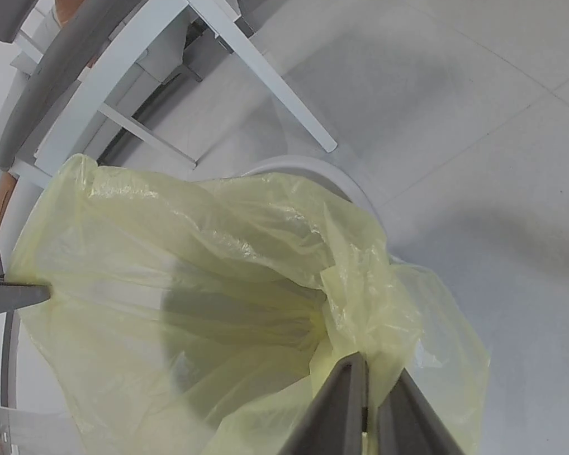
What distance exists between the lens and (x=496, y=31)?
15.57 inches

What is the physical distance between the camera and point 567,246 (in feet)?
0.796

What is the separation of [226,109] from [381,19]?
0.559 m

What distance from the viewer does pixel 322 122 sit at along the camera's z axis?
606mm

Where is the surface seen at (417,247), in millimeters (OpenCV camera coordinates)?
(186, 31, 378)

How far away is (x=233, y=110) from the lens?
89.9cm

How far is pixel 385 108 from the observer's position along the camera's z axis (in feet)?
1.656

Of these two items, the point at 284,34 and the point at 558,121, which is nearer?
the point at 558,121

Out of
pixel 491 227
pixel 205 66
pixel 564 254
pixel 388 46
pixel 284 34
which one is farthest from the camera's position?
pixel 205 66

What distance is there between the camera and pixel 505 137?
1.097 feet

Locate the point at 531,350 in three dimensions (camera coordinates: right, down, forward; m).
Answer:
(0.274, 0.152, 0.240)

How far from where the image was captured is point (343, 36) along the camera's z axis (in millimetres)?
694

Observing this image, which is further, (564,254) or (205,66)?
(205,66)

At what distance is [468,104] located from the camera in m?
0.393

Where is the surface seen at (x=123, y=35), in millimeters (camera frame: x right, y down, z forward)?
(-212, -225, 305)

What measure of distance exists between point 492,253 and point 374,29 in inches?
25.30

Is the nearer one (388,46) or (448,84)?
(448,84)

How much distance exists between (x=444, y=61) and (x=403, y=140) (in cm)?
20.4

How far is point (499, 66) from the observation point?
14.61 inches

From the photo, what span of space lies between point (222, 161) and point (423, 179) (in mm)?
568

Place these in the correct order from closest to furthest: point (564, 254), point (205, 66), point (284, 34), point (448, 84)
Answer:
1. point (564, 254)
2. point (448, 84)
3. point (284, 34)
4. point (205, 66)

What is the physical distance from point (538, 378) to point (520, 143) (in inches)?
12.83

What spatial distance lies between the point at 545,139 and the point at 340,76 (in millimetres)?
480
